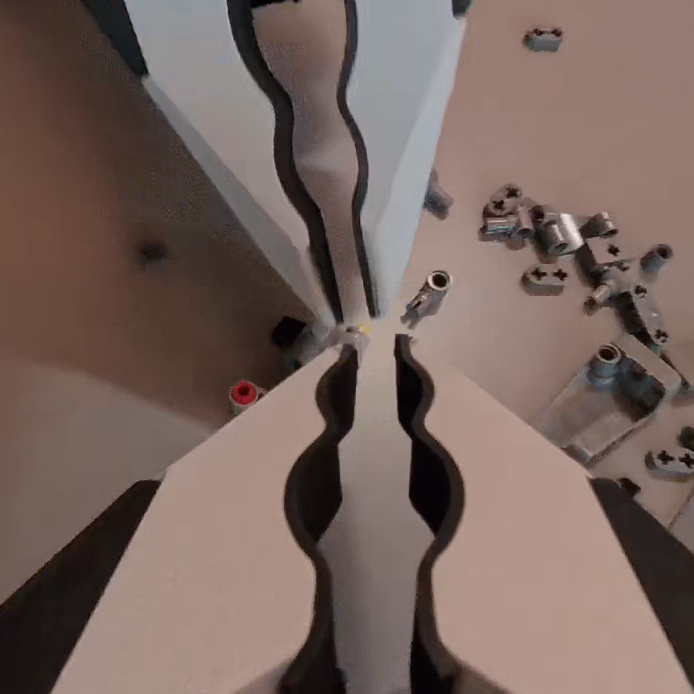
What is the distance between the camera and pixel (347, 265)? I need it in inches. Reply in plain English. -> In camera coordinates, pixel (347, 265) has a depth of 8.1 inches.
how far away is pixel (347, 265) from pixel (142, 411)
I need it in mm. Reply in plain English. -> The distance of pixel (142, 411) from pixel (347, 265) is about 74 millimetres.
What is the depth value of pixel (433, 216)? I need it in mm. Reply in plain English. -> Seen from the camera, pixel (433, 216) lies at a depth of 222 millimetres.
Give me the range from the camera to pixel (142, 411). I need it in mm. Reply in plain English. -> The range from the camera to pixel (142, 411) is 176 millimetres.
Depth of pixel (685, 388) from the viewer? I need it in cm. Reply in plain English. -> Measured from the camera, pixel (685, 388) is 21.0 centimetres away.
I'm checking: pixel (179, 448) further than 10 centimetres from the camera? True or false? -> True.
